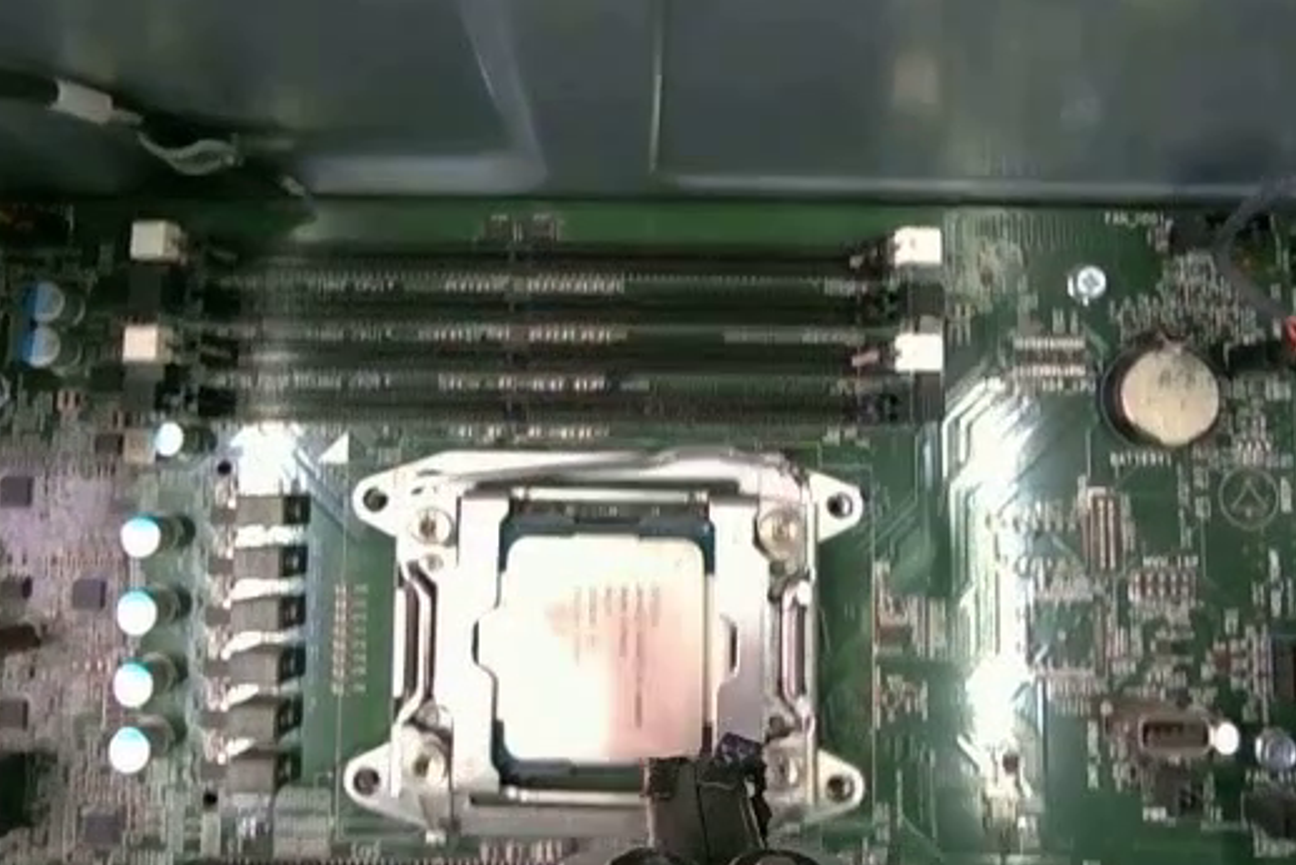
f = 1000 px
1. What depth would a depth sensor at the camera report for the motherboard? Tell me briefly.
The camera is separated from the motherboard by 20.4 cm.
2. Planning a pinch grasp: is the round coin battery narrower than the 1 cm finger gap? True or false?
false
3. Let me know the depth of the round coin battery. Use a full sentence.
From the lens, the round coin battery is about 20.1 cm away.
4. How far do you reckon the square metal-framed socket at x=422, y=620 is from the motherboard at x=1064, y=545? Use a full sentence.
A string stretched from the square metal-framed socket to the motherboard would measure 13.2 cm.
